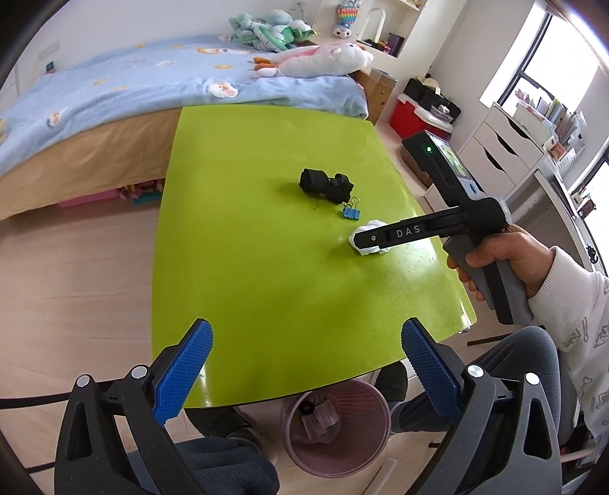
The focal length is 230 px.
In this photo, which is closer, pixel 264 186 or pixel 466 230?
pixel 466 230

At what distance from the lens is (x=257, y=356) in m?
0.217

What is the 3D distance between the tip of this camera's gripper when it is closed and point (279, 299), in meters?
0.128

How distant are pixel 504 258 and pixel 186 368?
23.9cm

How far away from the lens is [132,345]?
0.473 m

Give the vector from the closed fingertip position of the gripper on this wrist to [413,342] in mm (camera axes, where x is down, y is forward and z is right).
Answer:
(5, -34, 50)

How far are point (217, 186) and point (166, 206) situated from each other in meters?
0.080

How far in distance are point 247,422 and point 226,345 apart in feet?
1.165

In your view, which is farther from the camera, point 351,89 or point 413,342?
point 351,89

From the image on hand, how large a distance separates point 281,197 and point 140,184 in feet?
2.264

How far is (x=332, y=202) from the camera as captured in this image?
35.7 cm

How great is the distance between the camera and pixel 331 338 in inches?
9.71

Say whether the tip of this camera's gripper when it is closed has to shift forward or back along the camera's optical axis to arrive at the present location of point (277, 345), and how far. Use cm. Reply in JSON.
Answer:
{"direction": "forward", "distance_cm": 9.8}

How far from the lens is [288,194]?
1.120 ft

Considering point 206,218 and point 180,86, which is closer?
point 206,218

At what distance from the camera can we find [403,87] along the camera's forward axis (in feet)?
4.500

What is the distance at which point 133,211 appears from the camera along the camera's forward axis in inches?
26.28

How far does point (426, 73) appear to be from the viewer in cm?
125.1

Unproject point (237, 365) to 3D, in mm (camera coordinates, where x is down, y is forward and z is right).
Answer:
(106, 207, -69)

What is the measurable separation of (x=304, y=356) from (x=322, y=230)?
16.9 cm

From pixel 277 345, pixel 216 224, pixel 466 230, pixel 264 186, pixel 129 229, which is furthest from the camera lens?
pixel 129 229

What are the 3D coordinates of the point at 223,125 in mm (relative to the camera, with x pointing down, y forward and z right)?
(-270, 401, -172)

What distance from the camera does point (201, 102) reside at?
1.408 ft

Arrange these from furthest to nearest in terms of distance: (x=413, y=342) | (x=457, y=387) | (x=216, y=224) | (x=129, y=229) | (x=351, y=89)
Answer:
(x=129, y=229), (x=351, y=89), (x=216, y=224), (x=413, y=342), (x=457, y=387)

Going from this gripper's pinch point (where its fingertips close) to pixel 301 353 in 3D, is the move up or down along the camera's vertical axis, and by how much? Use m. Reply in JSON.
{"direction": "down", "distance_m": 0.064}

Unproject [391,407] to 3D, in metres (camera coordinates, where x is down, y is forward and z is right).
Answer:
(0.371, 0.467, 0.207)

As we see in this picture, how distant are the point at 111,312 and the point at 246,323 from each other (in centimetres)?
57.7
